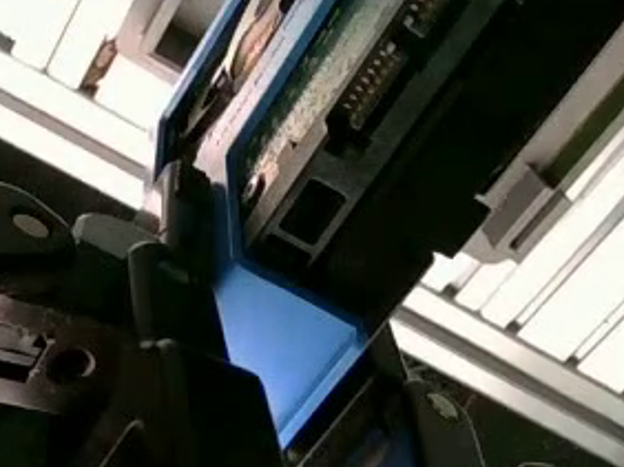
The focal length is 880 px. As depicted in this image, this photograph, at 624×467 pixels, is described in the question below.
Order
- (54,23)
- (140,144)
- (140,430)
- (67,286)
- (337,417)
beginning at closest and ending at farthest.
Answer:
(140,430)
(67,286)
(337,417)
(54,23)
(140,144)

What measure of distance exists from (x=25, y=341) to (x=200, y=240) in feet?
0.133

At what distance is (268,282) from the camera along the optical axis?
4.92 inches

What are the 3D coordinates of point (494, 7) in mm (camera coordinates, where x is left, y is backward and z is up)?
(-22, -115, 27)

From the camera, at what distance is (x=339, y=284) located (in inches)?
5.13

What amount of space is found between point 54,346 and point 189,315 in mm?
17

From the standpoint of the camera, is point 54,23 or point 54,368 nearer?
point 54,368

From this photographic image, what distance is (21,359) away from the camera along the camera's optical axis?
0.339 ft

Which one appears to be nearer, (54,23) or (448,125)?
(448,125)

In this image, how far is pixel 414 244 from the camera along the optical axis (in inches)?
5.04

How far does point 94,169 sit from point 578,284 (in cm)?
23.9

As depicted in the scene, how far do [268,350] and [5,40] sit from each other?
0.287m

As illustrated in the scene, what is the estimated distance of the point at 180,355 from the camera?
0.310ft

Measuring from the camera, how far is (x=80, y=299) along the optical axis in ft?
0.362

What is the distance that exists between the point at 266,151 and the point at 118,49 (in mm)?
240

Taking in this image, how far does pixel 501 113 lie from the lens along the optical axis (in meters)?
0.120

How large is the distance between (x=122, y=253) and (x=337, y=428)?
0.042 meters

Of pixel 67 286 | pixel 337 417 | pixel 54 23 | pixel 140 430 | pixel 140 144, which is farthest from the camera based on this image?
pixel 140 144

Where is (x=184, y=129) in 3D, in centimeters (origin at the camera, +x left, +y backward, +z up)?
(3.1, -21.6, 2.5)

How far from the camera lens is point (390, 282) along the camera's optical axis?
0.130 metres

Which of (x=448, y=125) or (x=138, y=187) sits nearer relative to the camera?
(x=448, y=125)

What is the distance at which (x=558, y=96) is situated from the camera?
0.119m

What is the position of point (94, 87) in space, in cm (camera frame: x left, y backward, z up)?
(9.6, -38.2, 6.4)
